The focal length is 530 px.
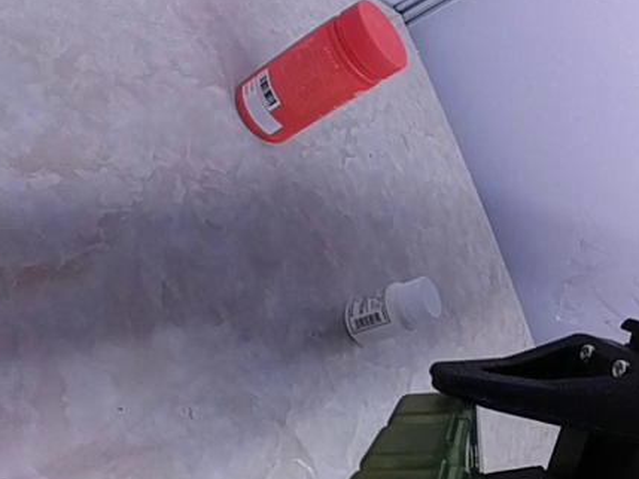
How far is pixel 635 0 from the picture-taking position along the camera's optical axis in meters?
0.608

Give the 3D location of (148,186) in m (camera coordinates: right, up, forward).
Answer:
(-0.089, 0.028, 0.264)

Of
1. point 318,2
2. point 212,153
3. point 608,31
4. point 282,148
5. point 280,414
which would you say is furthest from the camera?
point 608,31

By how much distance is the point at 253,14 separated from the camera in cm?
40.8

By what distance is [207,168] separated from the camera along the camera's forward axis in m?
0.304

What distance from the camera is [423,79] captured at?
69.8cm

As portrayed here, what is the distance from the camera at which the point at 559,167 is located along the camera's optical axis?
0.700 m

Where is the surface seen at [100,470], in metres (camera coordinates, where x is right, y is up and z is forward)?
(-0.090, -0.090, 0.186)

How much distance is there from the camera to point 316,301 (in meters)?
0.337

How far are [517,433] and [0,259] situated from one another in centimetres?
51.3

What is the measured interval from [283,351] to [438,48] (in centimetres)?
65.5

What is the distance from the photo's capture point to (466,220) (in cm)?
61.4

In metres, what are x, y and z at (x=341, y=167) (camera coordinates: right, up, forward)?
(0.018, 0.059, 0.427)

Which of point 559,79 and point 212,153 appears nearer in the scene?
point 212,153

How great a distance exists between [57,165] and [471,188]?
560 millimetres

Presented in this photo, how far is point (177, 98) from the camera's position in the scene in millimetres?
304

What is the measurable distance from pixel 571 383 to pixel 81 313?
0.623 ft

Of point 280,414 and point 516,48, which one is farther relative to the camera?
point 516,48

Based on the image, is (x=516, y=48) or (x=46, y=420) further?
(x=516, y=48)

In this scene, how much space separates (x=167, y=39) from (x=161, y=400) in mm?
222

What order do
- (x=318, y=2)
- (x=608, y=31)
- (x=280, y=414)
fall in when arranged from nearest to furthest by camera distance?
(x=280, y=414), (x=318, y=2), (x=608, y=31)

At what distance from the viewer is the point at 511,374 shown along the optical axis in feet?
0.475

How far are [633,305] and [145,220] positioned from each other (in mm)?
668
